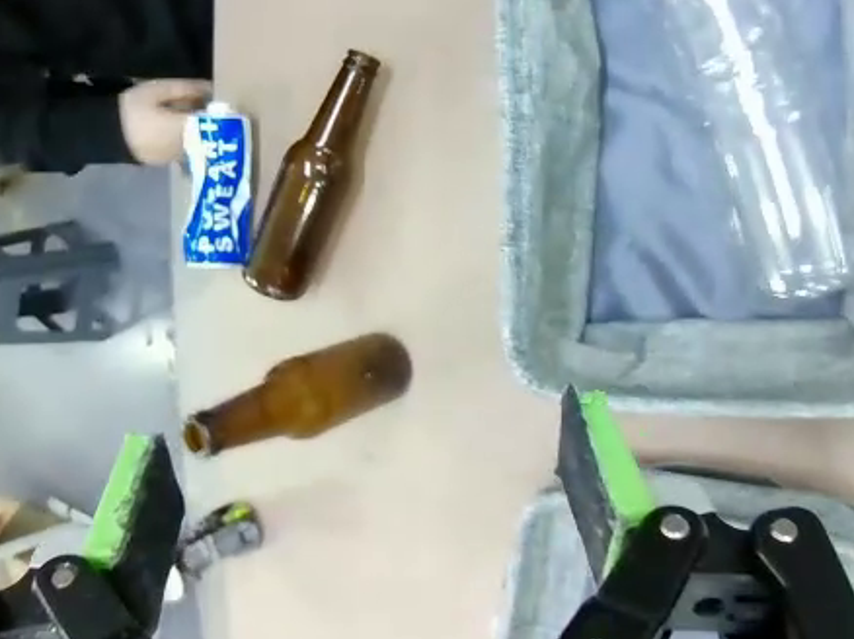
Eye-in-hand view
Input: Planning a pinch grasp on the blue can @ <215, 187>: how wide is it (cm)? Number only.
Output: 5.1
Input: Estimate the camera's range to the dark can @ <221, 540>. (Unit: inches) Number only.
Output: 22.9
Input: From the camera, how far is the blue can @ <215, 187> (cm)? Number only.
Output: 56.7
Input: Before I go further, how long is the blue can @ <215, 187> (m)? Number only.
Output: 0.132
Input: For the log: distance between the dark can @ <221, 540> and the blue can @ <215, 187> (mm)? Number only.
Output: 307
